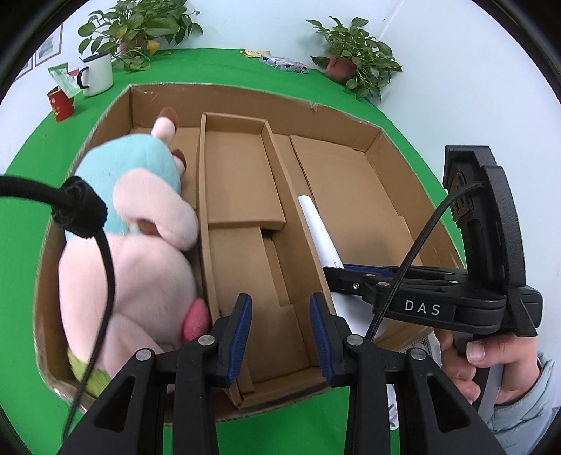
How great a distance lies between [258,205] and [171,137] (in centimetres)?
9.9

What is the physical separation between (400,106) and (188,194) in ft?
3.136

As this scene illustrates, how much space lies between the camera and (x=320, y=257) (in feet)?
0.622

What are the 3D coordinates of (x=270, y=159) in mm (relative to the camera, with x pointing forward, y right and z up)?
(212, -11, 86)

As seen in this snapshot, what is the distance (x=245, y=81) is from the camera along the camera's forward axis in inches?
18.30

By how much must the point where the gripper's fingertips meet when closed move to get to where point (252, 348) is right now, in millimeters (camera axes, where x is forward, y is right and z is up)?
(3, -19, -38)

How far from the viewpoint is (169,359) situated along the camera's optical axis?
0.065 metres

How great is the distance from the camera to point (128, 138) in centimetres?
10.7

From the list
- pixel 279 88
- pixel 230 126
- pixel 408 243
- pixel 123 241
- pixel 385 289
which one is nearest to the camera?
pixel 123 241

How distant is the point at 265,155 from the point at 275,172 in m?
0.031

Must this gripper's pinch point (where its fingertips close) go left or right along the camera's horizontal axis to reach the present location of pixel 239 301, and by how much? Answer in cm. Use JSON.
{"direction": "left", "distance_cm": 2.1}

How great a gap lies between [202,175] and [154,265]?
0.092 m

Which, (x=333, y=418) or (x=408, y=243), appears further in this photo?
(x=408, y=243)

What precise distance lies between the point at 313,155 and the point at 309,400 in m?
0.335

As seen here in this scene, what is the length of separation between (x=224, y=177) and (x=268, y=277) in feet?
0.320

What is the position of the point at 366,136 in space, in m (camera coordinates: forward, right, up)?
(0.363, 0.169, 0.210)

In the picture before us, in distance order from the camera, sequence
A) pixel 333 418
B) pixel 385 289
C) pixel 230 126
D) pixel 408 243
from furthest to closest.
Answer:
pixel 408 243 → pixel 230 126 → pixel 333 418 → pixel 385 289

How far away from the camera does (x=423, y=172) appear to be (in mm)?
555

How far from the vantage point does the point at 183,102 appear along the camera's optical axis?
0.234 metres

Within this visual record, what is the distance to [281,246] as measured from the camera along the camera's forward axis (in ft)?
0.628

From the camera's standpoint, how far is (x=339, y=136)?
358 mm

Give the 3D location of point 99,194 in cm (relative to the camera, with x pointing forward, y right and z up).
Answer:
(8.1, -9.7, 2.6)

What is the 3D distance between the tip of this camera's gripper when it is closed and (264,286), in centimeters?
3.2

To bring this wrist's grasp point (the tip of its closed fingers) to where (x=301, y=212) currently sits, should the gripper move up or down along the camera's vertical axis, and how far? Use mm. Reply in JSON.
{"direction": "up", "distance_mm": 59}

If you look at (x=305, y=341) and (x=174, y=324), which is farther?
(x=305, y=341)

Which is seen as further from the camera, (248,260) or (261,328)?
(248,260)

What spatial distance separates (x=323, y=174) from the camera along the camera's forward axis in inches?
12.30
